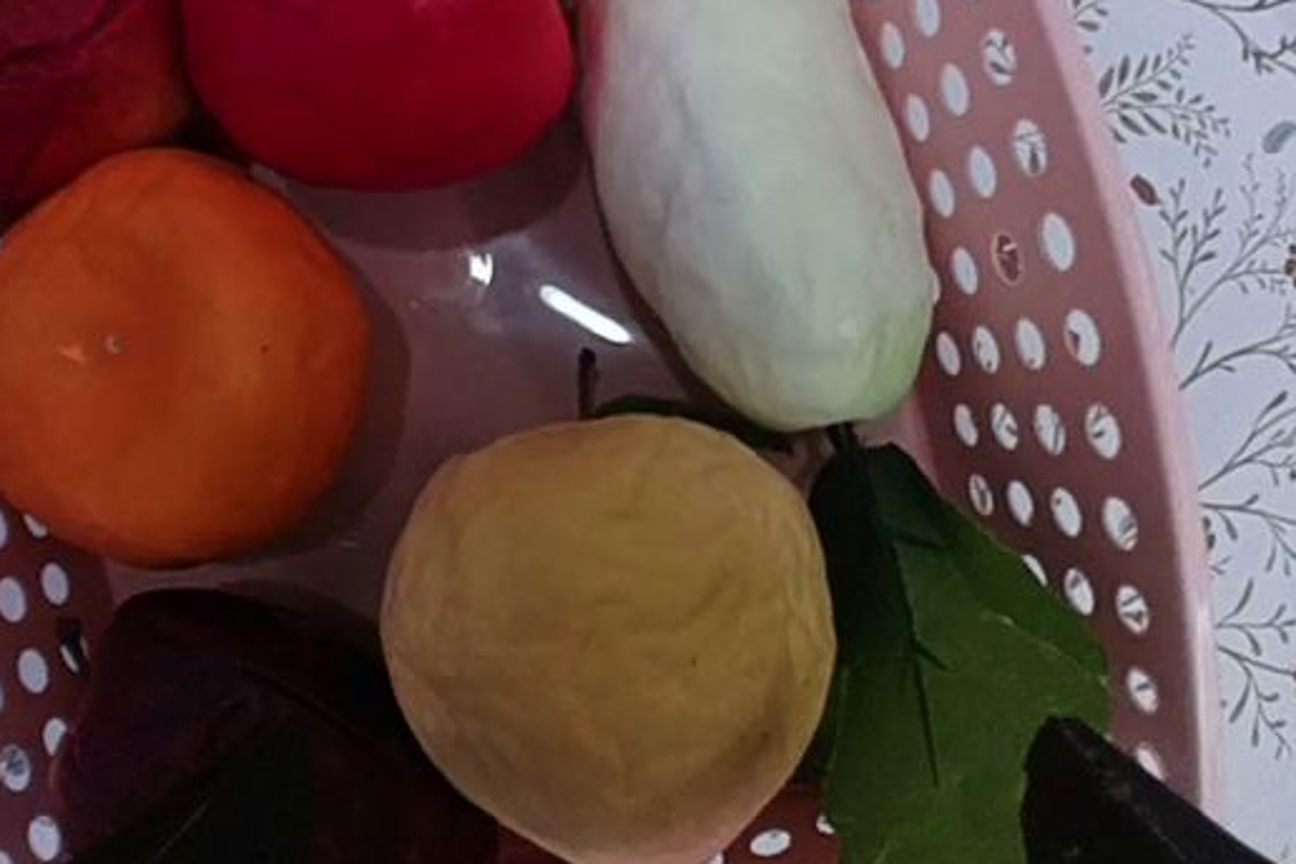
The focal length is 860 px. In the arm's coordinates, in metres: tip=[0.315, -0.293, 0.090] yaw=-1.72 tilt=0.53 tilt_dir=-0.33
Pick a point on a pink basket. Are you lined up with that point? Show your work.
Pink basket: at (1046, 423)
Spot straight below the gripper: (661, 742)
Error right in the image ~ 0.067 m
Error up in the image ~ 0.041 m
Image right, in the arm's axes = (cos(yaw), sin(yaw)) = (cos(-1.72), sin(-1.72)) = (-0.149, -0.989)
Image up, in the arm's axes = (-sin(yaw), cos(yaw)) = (0.989, -0.149)
Move = error right * image right + error up * image up = 0.067 * (-0.149, -0.989) + 0.041 * (0.989, -0.149) = (0.031, -0.072) m
New position = tip + move = (0.315, -0.293) + (0.031, -0.072) = (0.346, -0.365) m
Length of the move = sqrt(0.031**2 + (-0.072)**2) = 0.078 m
Lined up (within 0.02 m)? 0.078 >= 0.02, so no
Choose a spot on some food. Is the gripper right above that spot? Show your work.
Food: at (606, 616)
Spot straight below the gripper: (661, 742)
Error right in the image ~ -0.008 m
Error up in the image ~ 0.018 m
Image right, in the arm's axes = (cos(yaw), sin(yaw)) = (cos(-1.72), sin(-1.72)) = (-0.149, -0.989)
Image up, in the arm's axes = (-sin(yaw), cos(yaw)) = (0.989, -0.149)
Move = error right * image right + error up * image up = -0.008 * (-0.149, -0.989) + 0.018 * (0.989, -0.149) = (0.019, 0.005) m
New position = tip + move = (0.315, -0.293) + (0.019, 0.005) = (0.334, -0.288) m
Length of the move = sqrt(0.019**2 + 0.005**2) = 0.01965 m
Lined up (within 0.02 m)? 0.01965 < 0.02, so yes
